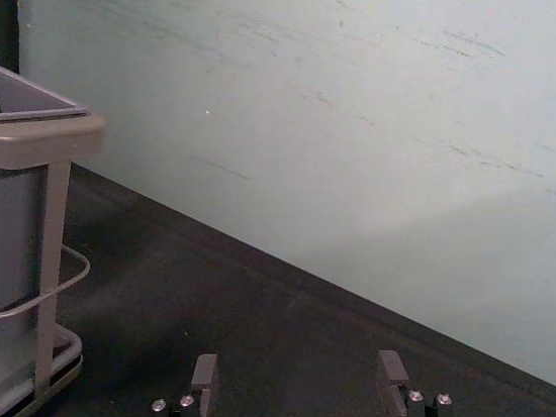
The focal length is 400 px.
hey which is further back, the point at (12, 385) or the point at (554, 58) point at (554, 58)
How far back from the lens is the point at (529, 319)? (in mm) 681
Which has the lower depth value, the point at (291, 93) or the point at (170, 149)? point at (291, 93)
Estimate the camera's range to the point at (430, 210). (in mm) 670
Estimate how far from the lens the point at (304, 184) is. (in mm) 720
